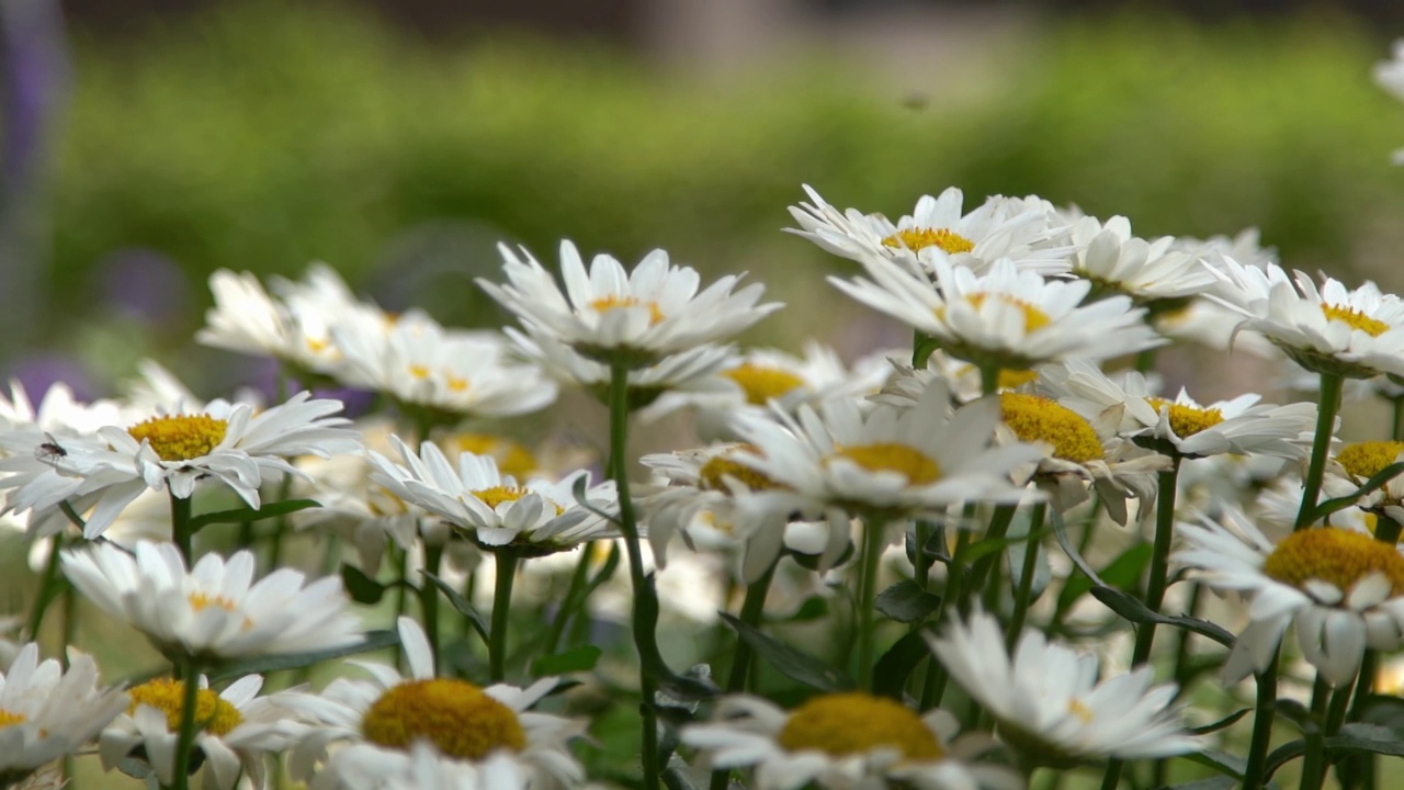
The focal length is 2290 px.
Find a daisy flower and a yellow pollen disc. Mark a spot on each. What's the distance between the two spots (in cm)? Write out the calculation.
Daisy flower: pixel (1003, 314), depth: about 41.8 cm
Yellow pollen disc: pixel (858, 726), depth: about 38.8 cm
Difference across the image: about 7.7 cm
Depth difference = 41.8 - 38.8 = 3.0 cm
Straight-line distance = sqrt(difference across the image^2 + depth difference^2) = sqrt(7.7^2 + 3.0^2) = 8.3 cm
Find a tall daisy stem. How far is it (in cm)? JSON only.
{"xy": [868, 599], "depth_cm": 41.8}
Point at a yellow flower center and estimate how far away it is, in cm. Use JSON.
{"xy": [444, 719], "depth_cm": 41.3}
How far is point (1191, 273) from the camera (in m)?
0.51
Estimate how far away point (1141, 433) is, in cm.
48.5
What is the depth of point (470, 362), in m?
0.62
